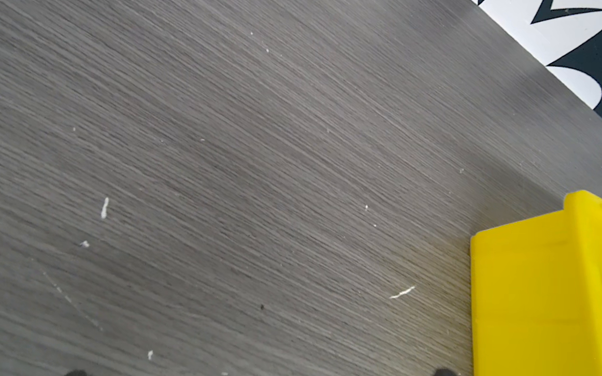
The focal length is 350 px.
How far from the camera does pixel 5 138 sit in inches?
5.49

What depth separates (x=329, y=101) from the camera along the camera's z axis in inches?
10.27

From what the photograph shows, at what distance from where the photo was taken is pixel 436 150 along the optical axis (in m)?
0.309

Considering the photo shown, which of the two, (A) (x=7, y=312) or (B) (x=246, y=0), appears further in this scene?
(B) (x=246, y=0)

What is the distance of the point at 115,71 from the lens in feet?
0.588

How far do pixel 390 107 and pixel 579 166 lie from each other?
0.296 metres

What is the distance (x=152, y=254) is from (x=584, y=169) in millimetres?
499

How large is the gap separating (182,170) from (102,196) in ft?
0.140

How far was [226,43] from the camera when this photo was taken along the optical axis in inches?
8.95

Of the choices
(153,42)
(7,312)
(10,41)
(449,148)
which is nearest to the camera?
(7,312)

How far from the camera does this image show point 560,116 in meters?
0.473

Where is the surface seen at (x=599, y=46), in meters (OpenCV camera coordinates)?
(0.356, -0.159, 0.492)

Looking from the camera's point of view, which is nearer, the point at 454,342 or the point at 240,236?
the point at 240,236

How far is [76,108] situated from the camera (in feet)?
0.529

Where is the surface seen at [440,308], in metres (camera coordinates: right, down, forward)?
(0.092, 0.077, 0.251)

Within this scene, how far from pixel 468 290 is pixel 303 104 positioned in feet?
0.566

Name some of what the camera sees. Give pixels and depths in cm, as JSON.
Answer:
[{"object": "bin", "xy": [543, 316], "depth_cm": 22.4}]

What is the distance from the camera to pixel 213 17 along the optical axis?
9.00 inches
